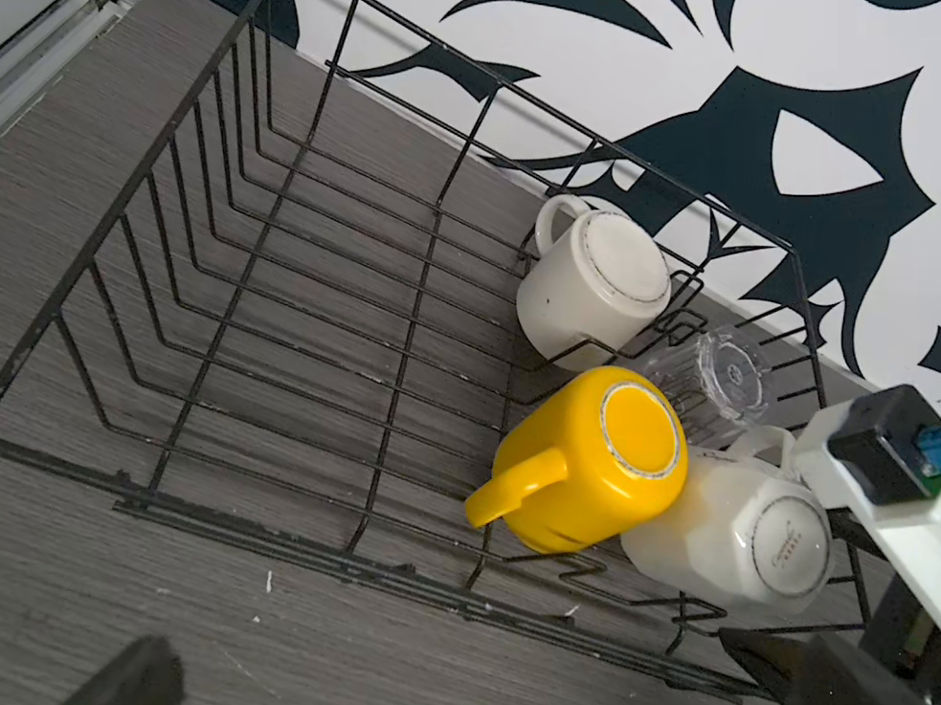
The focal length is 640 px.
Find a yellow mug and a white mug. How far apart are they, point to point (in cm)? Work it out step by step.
Yellow mug: pixel (589, 468), depth ≈ 31.8 cm
White mug: pixel (595, 284), depth ≈ 41.4 cm
Difference in the image plane ≈ 9.2 cm
Depth difference = 41.4 − 31.8 = 9.6 cm
Straight-line distance = √(difference in the image plane² + depth difference²) = √(9.2² + 9.6²) = 13.3 cm
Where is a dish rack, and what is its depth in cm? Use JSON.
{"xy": [277, 368], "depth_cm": 39.1}
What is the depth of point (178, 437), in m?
0.345
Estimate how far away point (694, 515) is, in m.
0.347
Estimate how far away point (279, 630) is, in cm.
32.4
